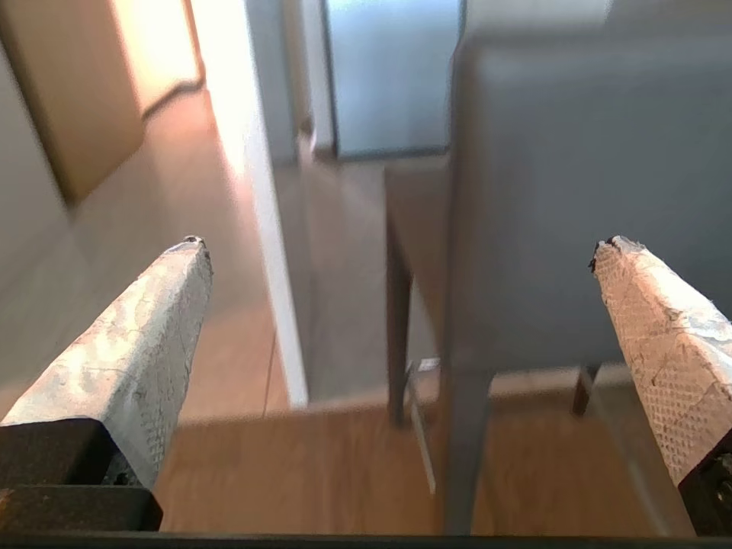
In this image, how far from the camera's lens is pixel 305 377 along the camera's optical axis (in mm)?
1068

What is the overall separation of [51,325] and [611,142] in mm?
1510

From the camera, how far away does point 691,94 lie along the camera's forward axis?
0.28 meters

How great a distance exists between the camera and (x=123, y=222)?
6.426 ft

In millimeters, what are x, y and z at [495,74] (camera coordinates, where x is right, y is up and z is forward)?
(70, 109, 271)

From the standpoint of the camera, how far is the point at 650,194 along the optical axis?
316 millimetres

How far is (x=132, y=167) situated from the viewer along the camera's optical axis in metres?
2.52

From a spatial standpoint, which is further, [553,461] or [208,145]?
[208,145]

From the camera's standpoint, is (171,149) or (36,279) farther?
(171,149)

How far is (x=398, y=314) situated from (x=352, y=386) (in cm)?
32.6

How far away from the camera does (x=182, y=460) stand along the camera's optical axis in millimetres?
965

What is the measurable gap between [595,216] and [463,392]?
175mm

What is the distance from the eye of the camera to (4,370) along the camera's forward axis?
3.990 ft

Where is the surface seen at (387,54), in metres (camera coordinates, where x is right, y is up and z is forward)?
(0.096, 0.991, 2.243)

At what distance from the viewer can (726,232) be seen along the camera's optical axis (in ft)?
1.10

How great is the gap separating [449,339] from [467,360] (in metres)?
0.02

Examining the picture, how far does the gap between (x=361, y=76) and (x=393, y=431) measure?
1773 mm

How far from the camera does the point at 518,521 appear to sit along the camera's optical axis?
83.1 centimetres

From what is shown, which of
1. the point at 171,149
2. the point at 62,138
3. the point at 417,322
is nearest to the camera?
the point at 417,322

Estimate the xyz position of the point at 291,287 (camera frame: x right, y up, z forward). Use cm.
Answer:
(-14.2, -2.6, 94.1)

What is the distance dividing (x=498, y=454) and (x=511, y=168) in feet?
2.58

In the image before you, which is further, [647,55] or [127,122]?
[127,122]

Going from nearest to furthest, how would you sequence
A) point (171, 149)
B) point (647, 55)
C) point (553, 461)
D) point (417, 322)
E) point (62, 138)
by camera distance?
point (647, 55) → point (553, 461) → point (417, 322) → point (62, 138) → point (171, 149)
